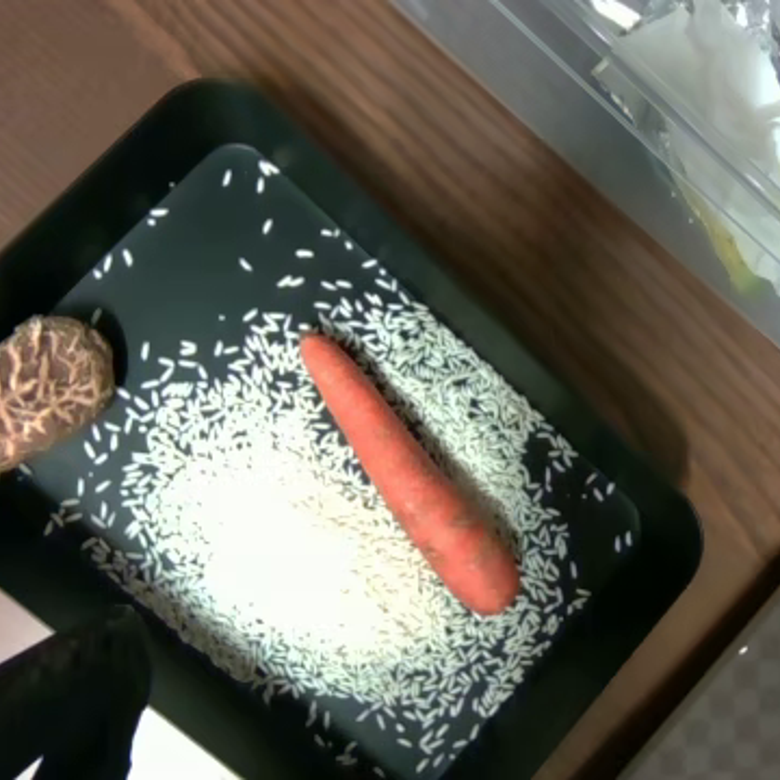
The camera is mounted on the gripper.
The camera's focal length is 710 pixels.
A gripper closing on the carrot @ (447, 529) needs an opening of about 0.9 in.
